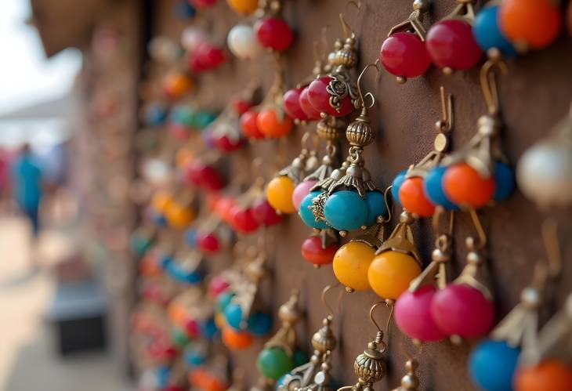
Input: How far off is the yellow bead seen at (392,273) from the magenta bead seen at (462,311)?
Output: 2.9 cm.
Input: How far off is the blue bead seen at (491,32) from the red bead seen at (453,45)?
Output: 1.2 cm.
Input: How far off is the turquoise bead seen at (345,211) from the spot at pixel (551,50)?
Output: 6.9 cm.
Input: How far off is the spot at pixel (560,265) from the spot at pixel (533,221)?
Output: 1.3 cm.
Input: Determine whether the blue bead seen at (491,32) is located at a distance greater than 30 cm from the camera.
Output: No.
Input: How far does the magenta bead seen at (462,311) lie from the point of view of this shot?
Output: 19.9 cm.
